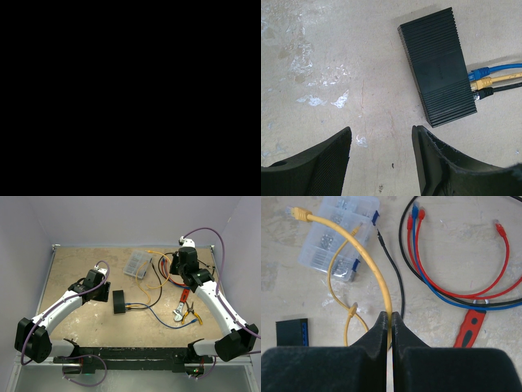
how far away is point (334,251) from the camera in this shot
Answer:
400 mm
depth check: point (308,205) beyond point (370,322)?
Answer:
Yes
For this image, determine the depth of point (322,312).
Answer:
428 mm
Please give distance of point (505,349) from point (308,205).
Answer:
586 mm
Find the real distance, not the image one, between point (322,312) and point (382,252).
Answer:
202 mm
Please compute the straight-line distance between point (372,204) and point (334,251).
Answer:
135 mm
